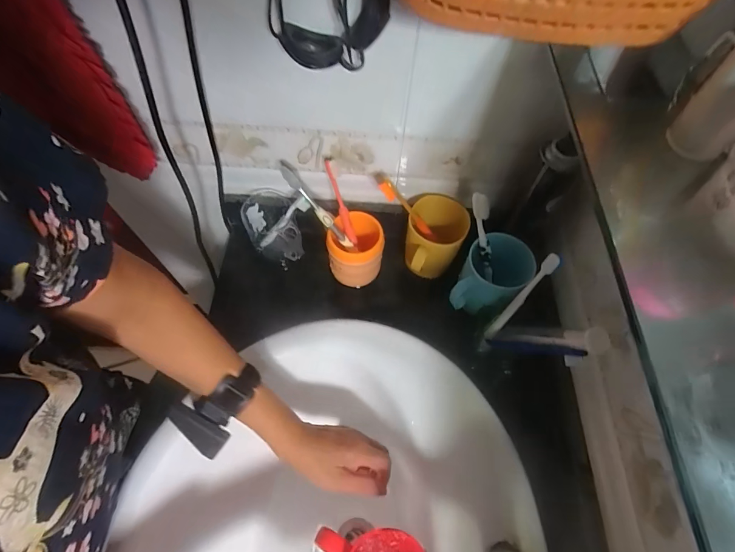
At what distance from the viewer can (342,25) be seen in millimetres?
326

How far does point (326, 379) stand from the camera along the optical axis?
0.507 meters

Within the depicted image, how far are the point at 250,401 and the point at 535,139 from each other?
437 millimetres

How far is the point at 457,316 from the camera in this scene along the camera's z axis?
2.000 ft

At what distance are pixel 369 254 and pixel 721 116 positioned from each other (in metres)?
0.352

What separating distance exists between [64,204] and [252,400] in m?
0.241

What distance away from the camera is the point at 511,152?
1.507 feet

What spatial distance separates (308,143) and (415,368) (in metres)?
0.323

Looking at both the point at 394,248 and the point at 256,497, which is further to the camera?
the point at 394,248

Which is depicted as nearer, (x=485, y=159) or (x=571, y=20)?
(x=571, y=20)

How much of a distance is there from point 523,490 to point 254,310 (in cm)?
48.2

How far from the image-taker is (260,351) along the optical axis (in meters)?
0.494

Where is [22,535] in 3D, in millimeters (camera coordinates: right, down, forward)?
(-192, 145, 210)

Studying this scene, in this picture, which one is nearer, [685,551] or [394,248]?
[685,551]

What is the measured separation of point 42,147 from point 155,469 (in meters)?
0.361

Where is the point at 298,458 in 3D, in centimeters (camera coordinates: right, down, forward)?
(-7.3, 19.4, 39.4)

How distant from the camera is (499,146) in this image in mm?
455

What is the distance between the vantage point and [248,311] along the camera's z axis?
65.2 centimetres

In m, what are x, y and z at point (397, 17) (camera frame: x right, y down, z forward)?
(0.027, -0.228, 0.327)

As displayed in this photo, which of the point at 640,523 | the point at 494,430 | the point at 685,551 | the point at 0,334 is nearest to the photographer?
the point at 0,334

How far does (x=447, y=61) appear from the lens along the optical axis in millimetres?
386

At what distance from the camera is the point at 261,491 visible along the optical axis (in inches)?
19.29

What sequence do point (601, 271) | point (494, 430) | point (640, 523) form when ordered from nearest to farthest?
point (640, 523) < point (601, 271) < point (494, 430)
